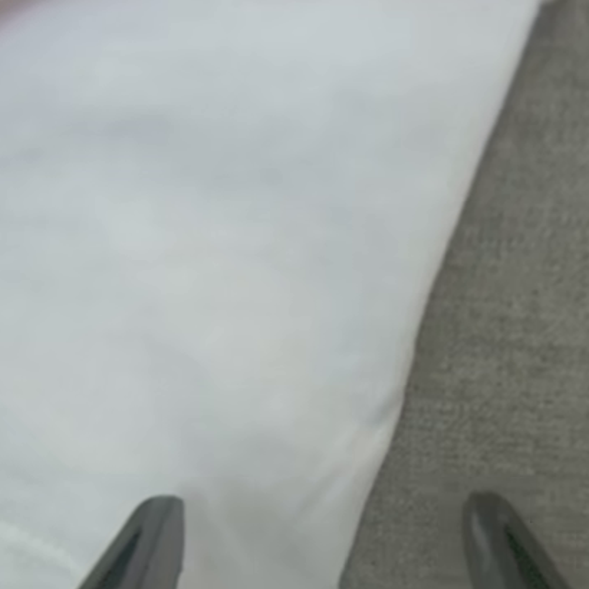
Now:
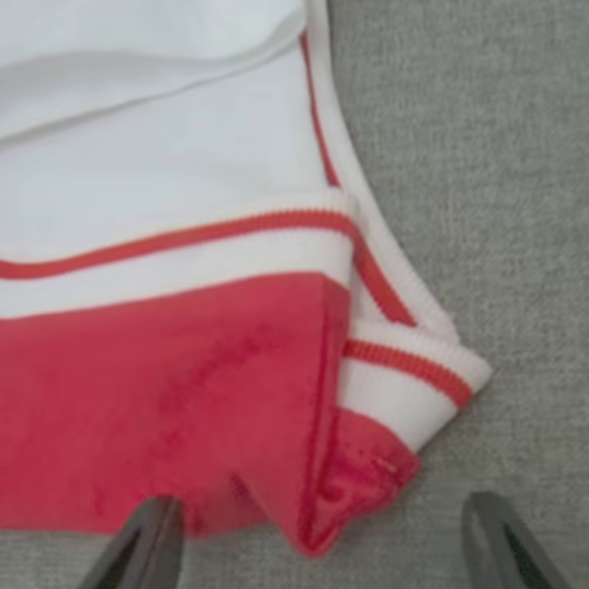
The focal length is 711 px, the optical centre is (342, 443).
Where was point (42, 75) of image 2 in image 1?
out of view
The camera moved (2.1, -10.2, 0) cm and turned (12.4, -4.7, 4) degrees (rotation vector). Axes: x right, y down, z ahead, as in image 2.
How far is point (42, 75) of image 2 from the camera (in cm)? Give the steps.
In image 1: out of view, so can't triangulate
Depth ≈ 12.5 cm
